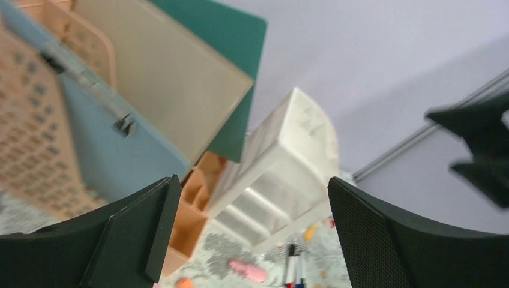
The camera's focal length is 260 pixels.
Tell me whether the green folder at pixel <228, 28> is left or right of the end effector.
Left
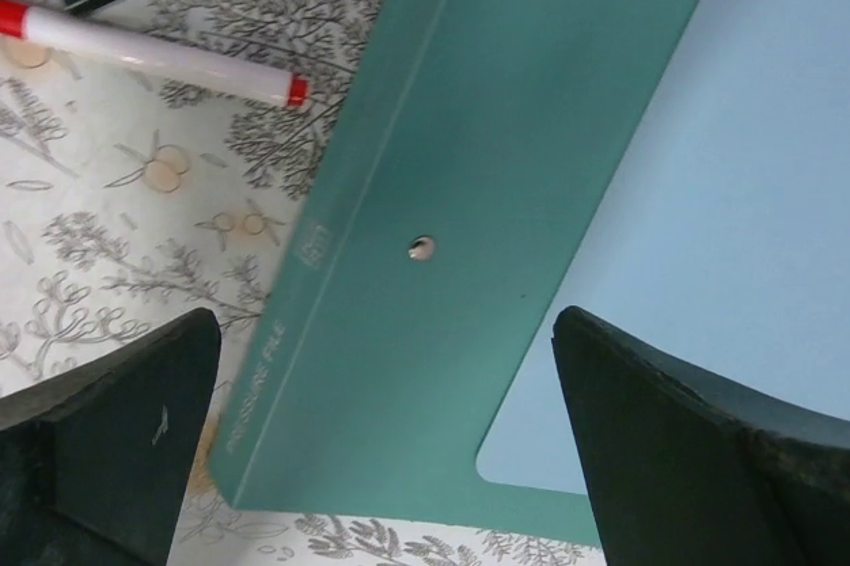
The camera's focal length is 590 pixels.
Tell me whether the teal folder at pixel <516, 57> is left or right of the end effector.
Right
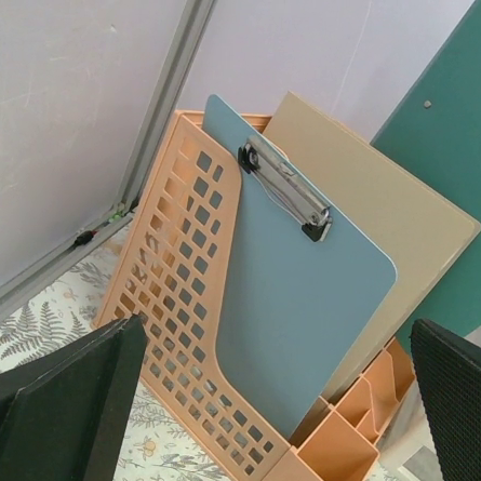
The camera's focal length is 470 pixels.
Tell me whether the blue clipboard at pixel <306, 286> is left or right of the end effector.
Right
